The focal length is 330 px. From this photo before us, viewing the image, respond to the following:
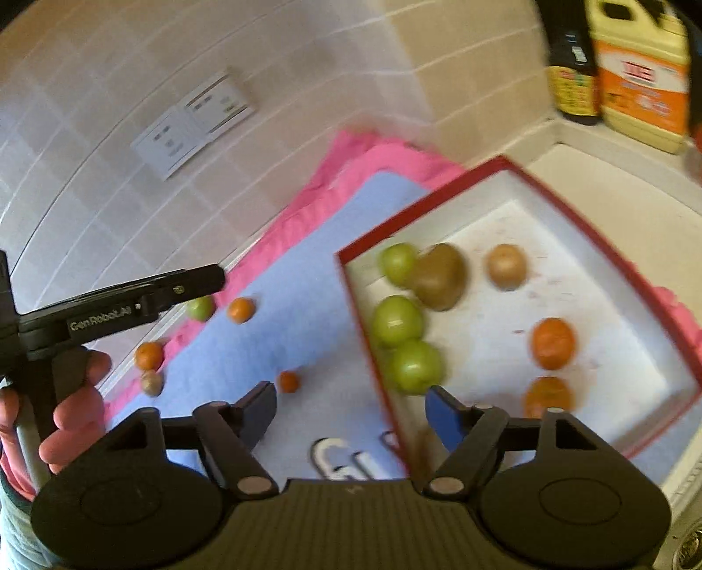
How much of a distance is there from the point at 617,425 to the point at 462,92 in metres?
0.394

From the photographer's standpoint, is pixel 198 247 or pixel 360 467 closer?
pixel 360 467

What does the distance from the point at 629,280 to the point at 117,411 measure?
0.783 m

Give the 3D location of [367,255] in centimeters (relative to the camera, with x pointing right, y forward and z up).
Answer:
(1.5, 35.4, 5.8)

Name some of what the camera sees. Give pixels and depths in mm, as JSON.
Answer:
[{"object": "brown kiwi", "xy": [441, 276], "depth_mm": 292}, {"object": "socket", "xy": [191, 127], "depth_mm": 368}, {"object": "round brown fruit", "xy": [507, 265], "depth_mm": 273}, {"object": "small brown fruit", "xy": [152, 382], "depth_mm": 454}]

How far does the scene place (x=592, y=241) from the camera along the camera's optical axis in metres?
0.224

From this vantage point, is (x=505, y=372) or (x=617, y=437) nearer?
(x=617, y=437)

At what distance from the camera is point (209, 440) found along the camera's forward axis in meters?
0.070

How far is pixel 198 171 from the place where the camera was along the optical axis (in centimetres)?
41.4

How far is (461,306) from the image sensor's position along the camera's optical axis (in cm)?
31.9

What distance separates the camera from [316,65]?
0.393 metres

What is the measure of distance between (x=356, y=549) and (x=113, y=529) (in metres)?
0.041

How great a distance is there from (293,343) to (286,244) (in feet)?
0.578

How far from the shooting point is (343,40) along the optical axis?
0.330m

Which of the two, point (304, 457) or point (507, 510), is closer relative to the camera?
point (507, 510)

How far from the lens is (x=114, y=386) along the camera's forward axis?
0.519 metres

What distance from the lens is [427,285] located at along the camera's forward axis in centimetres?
29.8

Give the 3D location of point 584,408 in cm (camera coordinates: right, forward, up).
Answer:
(18.8, 21.2, -8.1)
